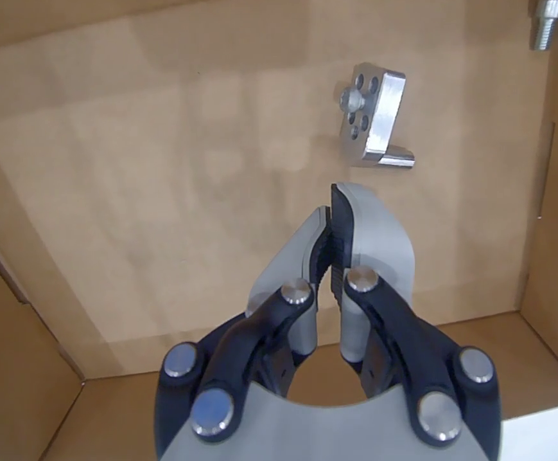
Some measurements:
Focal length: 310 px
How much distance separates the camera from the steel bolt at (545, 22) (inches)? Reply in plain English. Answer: The z-distance from the camera to the steel bolt at (545, 22) is 4.2 inches.
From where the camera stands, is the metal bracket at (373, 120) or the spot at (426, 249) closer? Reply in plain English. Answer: Of the metal bracket at (373, 120) and the spot at (426, 249), the lower depth value goes to the metal bracket at (373, 120).
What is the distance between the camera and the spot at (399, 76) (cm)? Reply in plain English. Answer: From the lens, the spot at (399, 76) is about 10.5 centimetres away.
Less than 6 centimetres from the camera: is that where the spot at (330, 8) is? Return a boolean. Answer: false
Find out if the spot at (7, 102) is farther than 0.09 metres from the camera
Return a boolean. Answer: true
